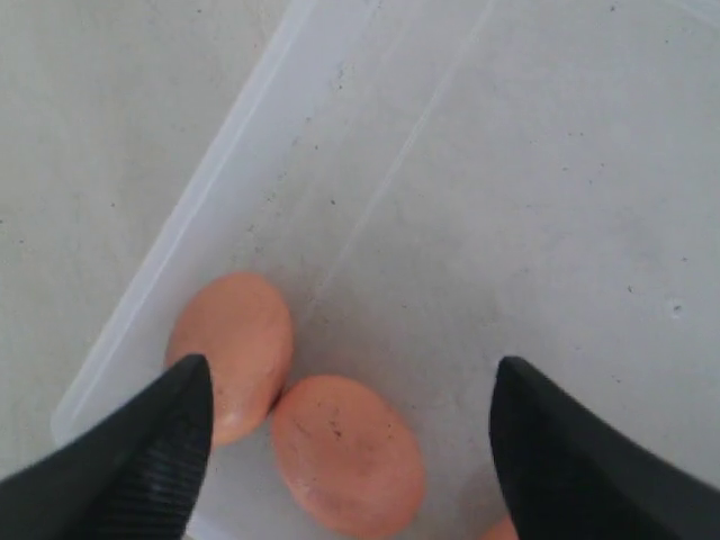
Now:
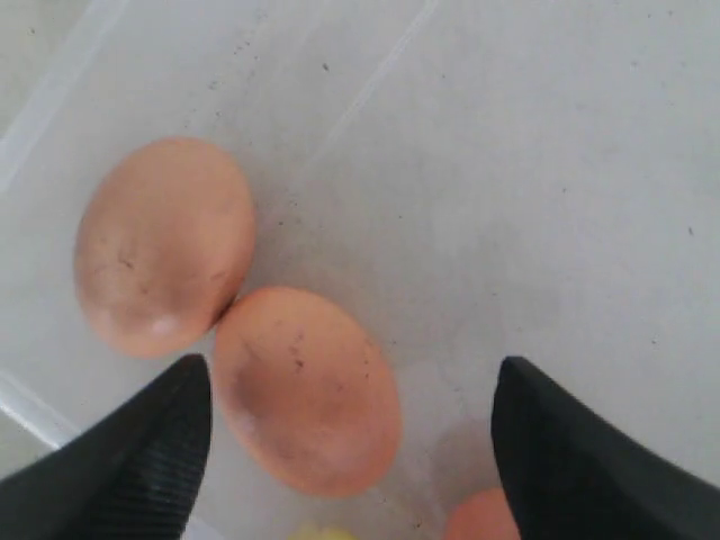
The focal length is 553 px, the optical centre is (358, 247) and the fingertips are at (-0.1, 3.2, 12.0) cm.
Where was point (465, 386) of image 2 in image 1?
[476, 436]
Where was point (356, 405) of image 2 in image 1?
[385, 460]
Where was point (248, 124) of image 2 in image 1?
[279, 252]
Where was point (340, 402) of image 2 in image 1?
[372, 459]
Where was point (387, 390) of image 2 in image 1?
[408, 445]
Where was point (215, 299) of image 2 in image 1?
[269, 392]
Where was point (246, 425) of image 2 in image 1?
[303, 487]
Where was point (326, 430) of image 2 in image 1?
[364, 483]
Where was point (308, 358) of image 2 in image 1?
[344, 428]
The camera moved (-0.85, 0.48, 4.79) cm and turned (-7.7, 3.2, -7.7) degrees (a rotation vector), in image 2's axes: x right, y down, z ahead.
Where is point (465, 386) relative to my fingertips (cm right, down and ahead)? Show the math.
In image 1: (476, 436)
Lens distortion: small
Corrected for the turn = (476, 436) rotated by (7.7, -3.2, 7.7) degrees = (420, 366)
Shift in x = 420 − 465 = -45 px
Pixels from centre = 420 − 358 = 62 px
Depth = (focal length × move right − pixels from centre × move ahead) / shift = (553 × (-0.85) − 62 × 4.79) / (-45) = (-470.05 − 296.98) / (-45) = -767.03 / (-45) = 17.0 cm
Right of the camera = (x − centre x) × depth / focal length = (465 − 358) × 17.0 / 553 = 3.3 cm
Down from the camera = (y − centre y) × depth / focal length = (386 − 247) × 17.0 / 553 = 4.3 cm
Offset = (right, down, depth) − fingertips = (3.3, 4.3, 17.0) − (-0.1, 3.2, 12.0) = (3.4, 1.1, 5.0) cm
If I closed now, would that point be between the fingertips? no
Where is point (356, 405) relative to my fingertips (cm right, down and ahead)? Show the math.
In image 1: (385, 460)
Lens distortion: small
Corrected for the turn = (385, 460) rotated by (7.7, -3.2, 7.7) degrees = (331, 378)
Shift in y = 378 − 405 = -27 px
Pixels from centre = 378 − 247 = 131 px
Depth = (focal length × move down − pixels from centre × move ahead) / shift = (553 × 0.48 − 131 × 4.79) / (-27) = (265.44 − 627.49) / (-27) = -362.05 / (-27) = 13.4 cm
Right of the camera = (x − centre x) × depth / focal length = (356 − 358) × 13.4 / 553 = 0.0 cm
Down from the camera = (y − centre y) × depth / focal length = (405 − 247) × 13.4 / 553 = 3.8 cm
Offset = (right, down, depth) − fingertips = (0.0, 3.8, 13.4) − (-0.1, 3.2, 12.0) = (0.1, 0.6, 1.4) cm
If I closed now, would that point be between the fingertips? maybe
